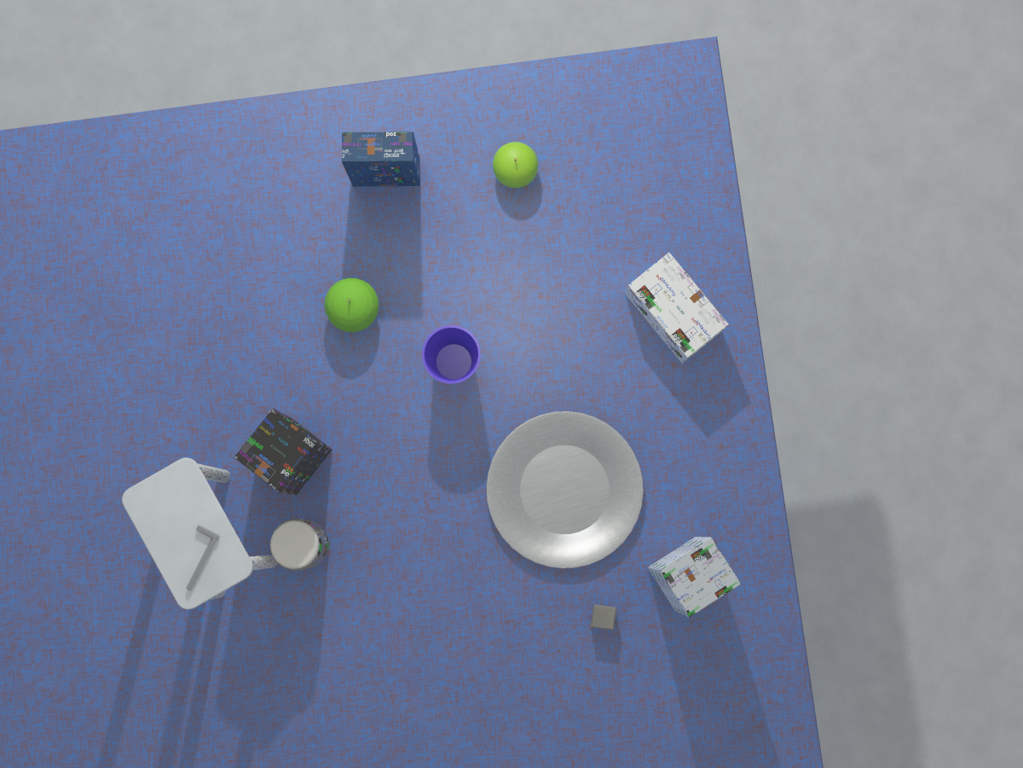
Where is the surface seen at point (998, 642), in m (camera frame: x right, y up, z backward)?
(0.897, -0.475, -3.295)

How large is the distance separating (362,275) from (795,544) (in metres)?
1.222

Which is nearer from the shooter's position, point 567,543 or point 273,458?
point 273,458

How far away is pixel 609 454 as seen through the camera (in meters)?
2.404

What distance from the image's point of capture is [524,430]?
2403 millimetres

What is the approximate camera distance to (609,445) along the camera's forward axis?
2404 millimetres

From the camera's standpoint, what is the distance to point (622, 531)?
2.392 metres

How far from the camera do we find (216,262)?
2.437 m

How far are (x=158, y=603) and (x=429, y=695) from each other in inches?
15.10

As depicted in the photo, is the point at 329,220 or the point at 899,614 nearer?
the point at 329,220

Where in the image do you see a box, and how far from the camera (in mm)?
(675, 307), 2352 mm

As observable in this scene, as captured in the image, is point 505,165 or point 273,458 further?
point 505,165

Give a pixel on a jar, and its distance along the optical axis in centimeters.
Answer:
[299, 544], 228.7 centimeters

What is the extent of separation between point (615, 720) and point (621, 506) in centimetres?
28.5

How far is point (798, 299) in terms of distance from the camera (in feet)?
10.987

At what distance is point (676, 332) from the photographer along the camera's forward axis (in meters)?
2.349

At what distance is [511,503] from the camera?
94.47 inches

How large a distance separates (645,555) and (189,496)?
627 mm

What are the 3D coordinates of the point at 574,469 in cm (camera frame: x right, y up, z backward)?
(8.4, -11.5, -240.8)
